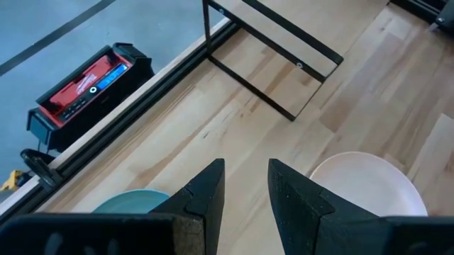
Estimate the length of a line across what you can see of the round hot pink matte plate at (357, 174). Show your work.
Physical size ≈ 16.1 cm
Edge pixels: (326, 160), (425, 209)
Size in the image = √((425 − 326)² + (209 − 160)²) = 110 px
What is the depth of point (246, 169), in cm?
37.5
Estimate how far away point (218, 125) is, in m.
0.401
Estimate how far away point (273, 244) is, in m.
0.335
